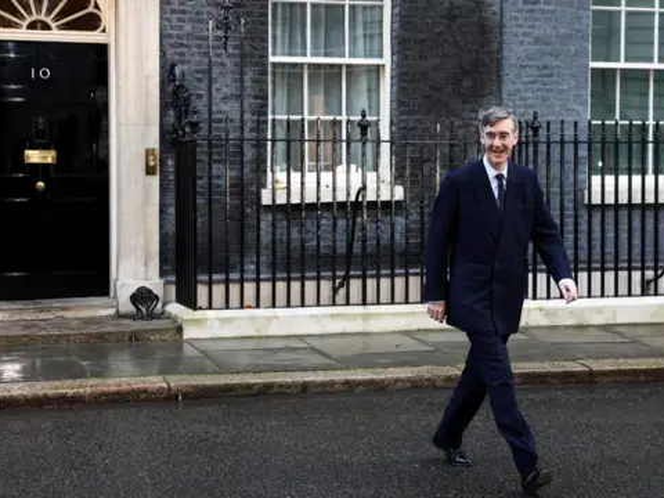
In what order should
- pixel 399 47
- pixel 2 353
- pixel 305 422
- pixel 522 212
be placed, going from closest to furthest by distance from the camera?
pixel 522 212 → pixel 305 422 → pixel 2 353 → pixel 399 47

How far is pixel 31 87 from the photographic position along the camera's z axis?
11.1 m

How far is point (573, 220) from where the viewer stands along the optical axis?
12.0 m

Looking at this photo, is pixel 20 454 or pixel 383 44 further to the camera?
pixel 383 44

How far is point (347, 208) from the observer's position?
1080 centimetres

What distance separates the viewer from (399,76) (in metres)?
11.8

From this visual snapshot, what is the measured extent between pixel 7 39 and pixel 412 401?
201 inches

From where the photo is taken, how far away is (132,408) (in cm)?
784

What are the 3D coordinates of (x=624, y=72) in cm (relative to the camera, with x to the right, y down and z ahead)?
(283, -171, 1262)

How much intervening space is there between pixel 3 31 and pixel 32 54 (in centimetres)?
30

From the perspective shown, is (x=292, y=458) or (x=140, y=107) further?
(x=140, y=107)

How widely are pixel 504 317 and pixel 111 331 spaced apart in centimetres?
491

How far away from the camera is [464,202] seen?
596 cm

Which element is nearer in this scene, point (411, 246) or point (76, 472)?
point (76, 472)

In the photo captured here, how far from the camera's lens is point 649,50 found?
1267 centimetres

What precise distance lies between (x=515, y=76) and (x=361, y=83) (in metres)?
1.42

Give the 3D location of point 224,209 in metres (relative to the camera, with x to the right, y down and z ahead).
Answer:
(-0.93, -0.34, 11.37)

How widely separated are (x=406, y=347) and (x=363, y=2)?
3.65 m

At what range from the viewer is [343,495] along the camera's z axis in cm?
571

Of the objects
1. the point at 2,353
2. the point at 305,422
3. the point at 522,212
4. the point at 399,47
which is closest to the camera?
the point at 522,212

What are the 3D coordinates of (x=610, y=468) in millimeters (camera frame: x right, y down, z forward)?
(1337, 1052, 6258)

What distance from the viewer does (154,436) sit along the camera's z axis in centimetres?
700

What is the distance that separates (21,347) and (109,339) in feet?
2.30
